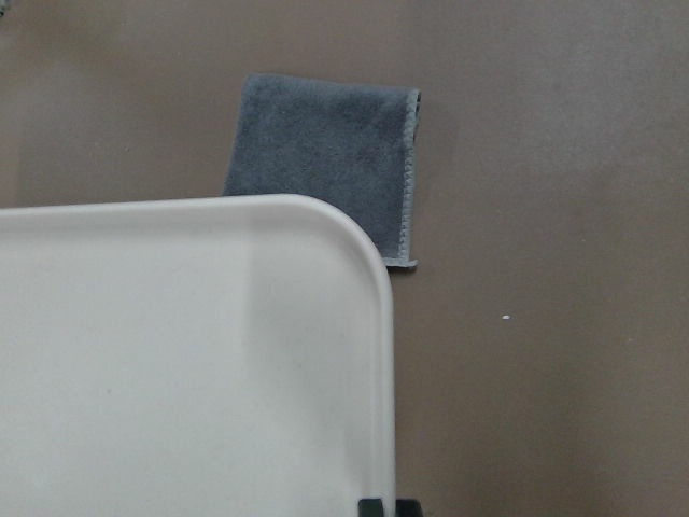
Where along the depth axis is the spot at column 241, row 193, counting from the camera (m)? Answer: 0.326 metres
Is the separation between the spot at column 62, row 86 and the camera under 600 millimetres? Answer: yes
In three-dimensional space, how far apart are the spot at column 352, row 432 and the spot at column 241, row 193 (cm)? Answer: 19.5 centimetres
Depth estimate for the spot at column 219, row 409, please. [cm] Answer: 19.1 centimetres
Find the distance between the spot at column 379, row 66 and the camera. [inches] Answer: 12.3 inches
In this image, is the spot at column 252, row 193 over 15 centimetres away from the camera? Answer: yes
